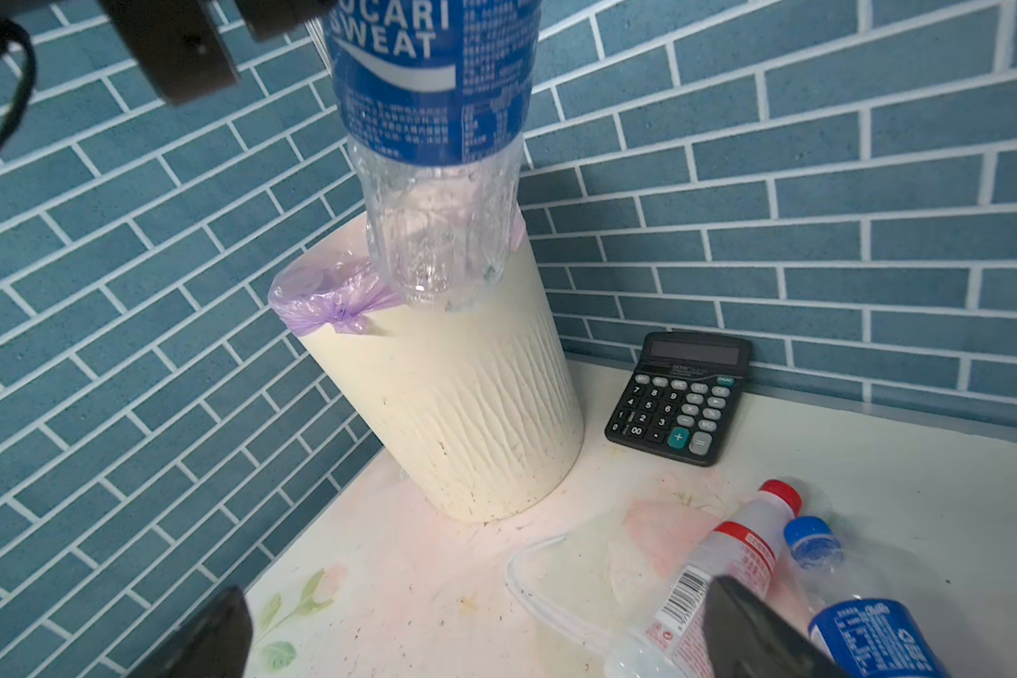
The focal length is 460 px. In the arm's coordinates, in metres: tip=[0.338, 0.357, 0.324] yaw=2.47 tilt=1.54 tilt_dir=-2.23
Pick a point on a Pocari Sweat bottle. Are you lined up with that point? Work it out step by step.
Pocari Sweat bottle: pixel (430, 92)
Going straight down, the gripper lands: below the image
Offset right in the image ≈ 0.025 m
Offset up in the image ≈ 0.079 m
Image right, in the arm's axes = (cos(yaw), sin(yaw)) = (cos(2.47), sin(2.47)) = (-0.783, 0.622)
Image up, in the arm's axes = (-sin(yaw), cos(yaw)) = (-0.622, -0.783)
Move = offset right · image right + offset up · image up = 0.025 · (-0.783, 0.622) + 0.079 · (-0.622, -0.783) = (-0.069, -0.046) m
Goal = tip + move = (0.338, 0.357) + (-0.069, -0.046) = (0.269, 0.311) m
Distance to move = √((-0.069)² + (-0.046)²) = 0.083 m
Lined up (within 0.02 m)? 0.083 ≥ 0.02, so no
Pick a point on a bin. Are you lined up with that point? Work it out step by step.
Bin: pixel (443, 396)
Going straight down, the gripper lands: below the image
Offset right in the image ≈ -0.078 m
Offset up in the image ≈ 0.284 m
Image right, in the arm's axes = (cos(yaw), sin(yaw)) = (cos(2.47), sin(2.47)) = (-0.783, 0.622)
Image up, in the arm's axes = (-sin(yaw), cos(yaw)) = (-0.622, -0.783)
Move = offset right · image right + offset up · image up = -0.078 · (-0.783, 0.622) + 0.284 · (-0.622, -0.783) = (-0.116, -0.271) m
Goal = tip + move = (0.338, 0.357) + (-0.116, -0.271) = (0.222, 0.086) m
Distance to move = √((-0.116)² + (-0.271)²) = 0.295 m
Lined up (within 0.02 m)? 0.295 ≥ 0.02, so no
